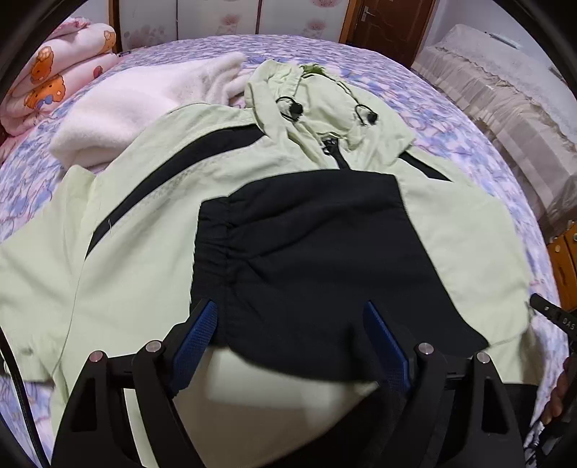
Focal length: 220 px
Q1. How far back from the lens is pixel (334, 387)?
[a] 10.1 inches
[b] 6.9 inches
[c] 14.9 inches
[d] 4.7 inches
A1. d

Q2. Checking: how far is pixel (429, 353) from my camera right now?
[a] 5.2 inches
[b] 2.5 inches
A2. b

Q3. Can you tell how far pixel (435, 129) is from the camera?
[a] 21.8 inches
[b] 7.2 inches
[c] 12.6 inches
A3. c

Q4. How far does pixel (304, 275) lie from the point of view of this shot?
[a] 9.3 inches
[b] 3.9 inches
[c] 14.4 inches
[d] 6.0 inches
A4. d

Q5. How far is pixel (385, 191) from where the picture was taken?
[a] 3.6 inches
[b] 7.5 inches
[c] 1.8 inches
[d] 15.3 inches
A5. b

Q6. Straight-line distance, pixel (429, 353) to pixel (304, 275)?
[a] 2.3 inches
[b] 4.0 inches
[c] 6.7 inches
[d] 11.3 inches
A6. b

